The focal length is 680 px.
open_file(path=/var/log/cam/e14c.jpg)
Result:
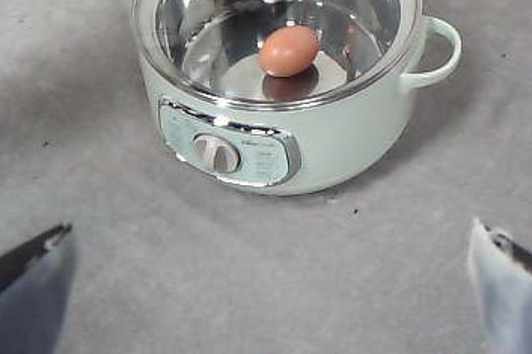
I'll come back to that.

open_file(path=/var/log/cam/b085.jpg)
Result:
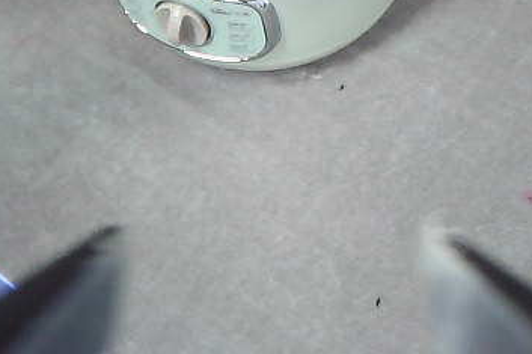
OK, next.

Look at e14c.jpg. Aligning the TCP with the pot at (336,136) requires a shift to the right.
